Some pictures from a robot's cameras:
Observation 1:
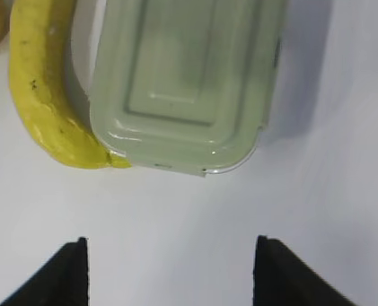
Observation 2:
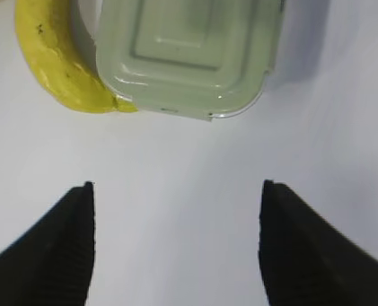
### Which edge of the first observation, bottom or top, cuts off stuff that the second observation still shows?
Bottom

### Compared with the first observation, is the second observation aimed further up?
No

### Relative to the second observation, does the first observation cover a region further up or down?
Up

